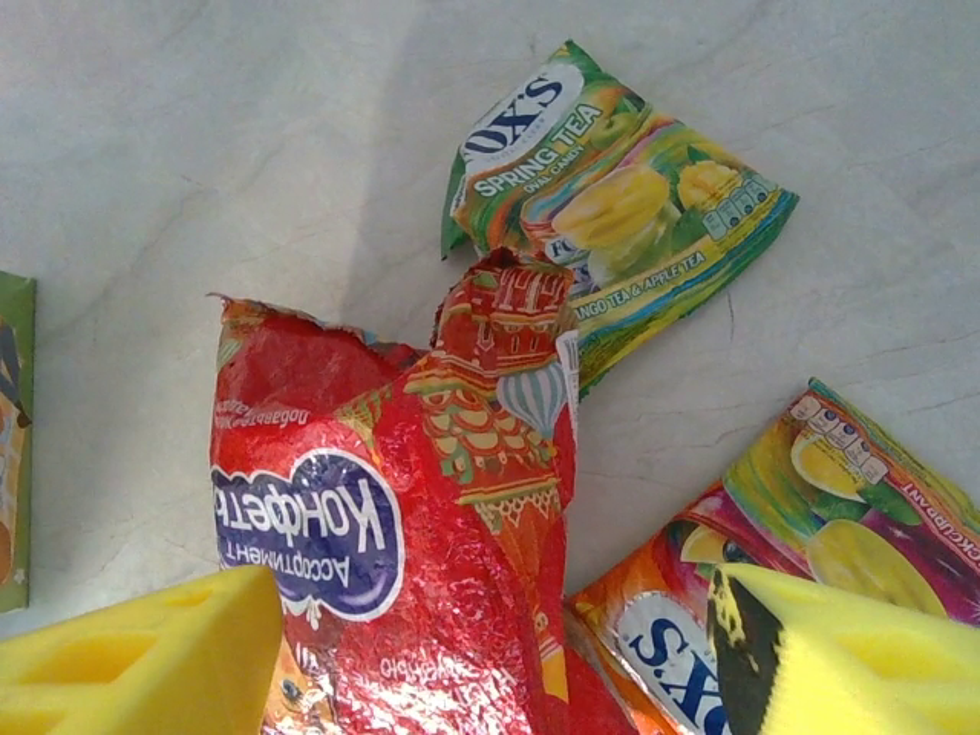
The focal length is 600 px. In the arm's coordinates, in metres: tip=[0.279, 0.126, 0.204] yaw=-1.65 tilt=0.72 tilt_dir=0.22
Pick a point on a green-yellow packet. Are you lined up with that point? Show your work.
Green-yellow packet: pixel (614, 207)
Where the gripper would land, going straight down: (596, 535)
Offset right in the image ≈ 0.018 m
Offset up in the image ≈ 0.133 m
Image right, in the arm's axes = (cos(yaw), sin(yaw)) = (cos(-1.65), sin(-1.65)) = (-0.079, -0.997)
Image up, in the arm's axes = (-sin(yaw), cos(yaw)) = (0.997, -0.079)
Move = offset right × image right + offset up × image up = 0.018 × (-0.079, -0.997) + 0.133 × (0.997, -0.079) = (0.131, -0.028) m
New position = tip + move = (0.279, 0.126) + (0.131, -0.028) = (0.410, 0.098) m
Distance to move = √(0.131² + (-0.028)²) = 0.134 m
Lined up (within 0.02 m)? 0.134 ≥ 0.02, so no
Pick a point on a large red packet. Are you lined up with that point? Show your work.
Large red packet: pixel (408, 507)
Where the gripper would land, going straight down: (596, 535)
Offset right in the image ≈ -0.050 m
Offset up in the image ≈ 0.013 m
Image right, in the arm's axes = (cos(yaw), sin(yaw)) = (cos(-1.65), sin(-1.65)) = (-0.079, -0.997)
Image up, in the arm's axes = (-sin(yaw), cos(yaw)) = (0.997, -0.079)
Move = offset right × image right + offset up × image up = -0.050 × (-0.079, -0.997) + 0.013 × (0.997, -0.079) = (0.017, 0.049) m
New position = tip + move = (0.279, 0.126) + (0.017, 0.049) = (0.296, 0.175) m
Distance to move = √(0.017² + 0.049²) = 0.052 m
Lined up (within 0.02 m)? 0.052 ≥ 0.02, so no
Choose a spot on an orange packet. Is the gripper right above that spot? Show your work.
Orange packet: pixel (813, 512)
Where the gripper would land, going straight down: (596, 535)
Offset right in the image ≈ 0.084 m
Offset up in the image ≈ 0.010 m
Image right, in the arm's axes = (cos(yaw), sin(yaw)) = (cos(-1.65), sin(-1.65)) = (-0.079, -0.997)
Image up, in the arm's axes = (-sin(yaw), cos(yaw)) = (0.997, -0.079)
Move = offset right × image right + offset up × image up = 0.084 × (-0.079, -0.997) + 0.010 × (0.997, -0.079) = (0.003, -0.085) m
New position = tip + move = (0.279, 0.126) + (0.003, -0.085) = (0.282, 0.041) m
Distance to move = √(0.003² + (-0.085)²) = 0.085 m
Lined up (within 0.02 m)? 0.085 ≥ 0.02, so no
